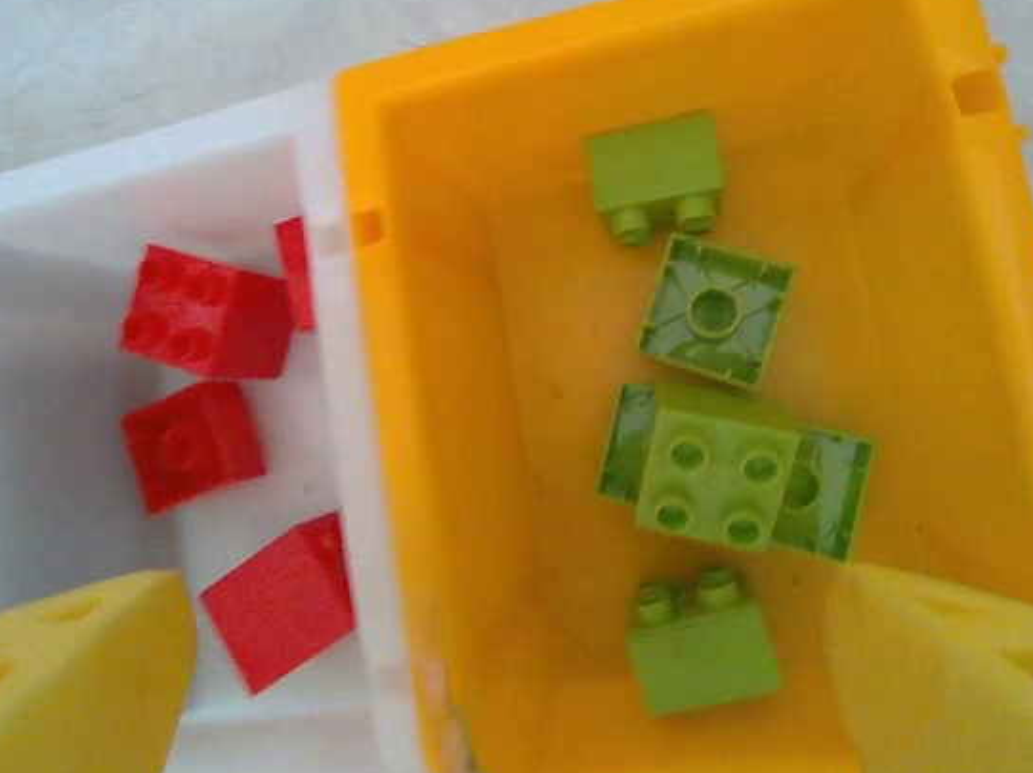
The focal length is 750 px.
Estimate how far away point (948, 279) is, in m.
0.139
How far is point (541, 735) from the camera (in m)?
0.182
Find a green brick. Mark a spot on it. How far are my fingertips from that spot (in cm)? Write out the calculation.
Where the fingertips would meet: at (505, 608), depth ≈ 9.3 cm
Green brick: at (657, 170), depth ≈ 18.1 cm
Ahead = object depth − fingertip depth = 18.1 − 9.3 = 8.8 cm
Right of the fingertips ≈ 3.8 cm
Down from the fingertips ≈ -7.2 cm
Distance = √(ahead² + right² + down²) = √(8.8² + 3.8² + (-7.2)²) = 12.0 cm
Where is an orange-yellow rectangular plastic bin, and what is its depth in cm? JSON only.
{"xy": [843, 60], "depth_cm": 15.3}
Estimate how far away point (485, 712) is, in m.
0.149
